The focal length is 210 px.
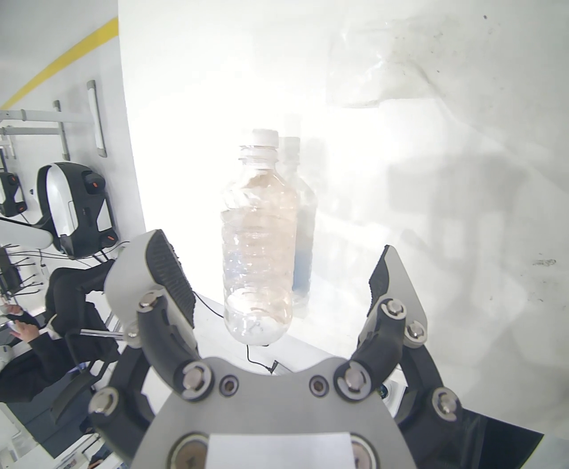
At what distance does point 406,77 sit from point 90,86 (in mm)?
1879

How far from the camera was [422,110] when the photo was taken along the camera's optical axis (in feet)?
0.426

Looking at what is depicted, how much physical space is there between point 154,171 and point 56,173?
1.685 meters

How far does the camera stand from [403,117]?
0.446 feet

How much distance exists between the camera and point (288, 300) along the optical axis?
0.632ft

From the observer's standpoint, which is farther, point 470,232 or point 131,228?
point 131,228

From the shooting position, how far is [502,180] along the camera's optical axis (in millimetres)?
120

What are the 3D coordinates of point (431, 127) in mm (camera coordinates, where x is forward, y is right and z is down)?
(130, 99, -69)

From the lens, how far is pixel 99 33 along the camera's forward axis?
1092 mm

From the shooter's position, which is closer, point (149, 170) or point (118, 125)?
point (149, 170)

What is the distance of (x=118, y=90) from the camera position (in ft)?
3.752

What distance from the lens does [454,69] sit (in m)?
0.115

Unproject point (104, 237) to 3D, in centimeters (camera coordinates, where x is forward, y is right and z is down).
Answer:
(155.2, -130.7, 1.3)

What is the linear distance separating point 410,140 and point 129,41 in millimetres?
329

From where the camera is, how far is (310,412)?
5.4 centimetres

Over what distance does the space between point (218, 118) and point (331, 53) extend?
11.6 cm

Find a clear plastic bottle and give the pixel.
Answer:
(259, 249)

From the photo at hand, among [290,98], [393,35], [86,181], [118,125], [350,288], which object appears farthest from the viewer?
[86,181]
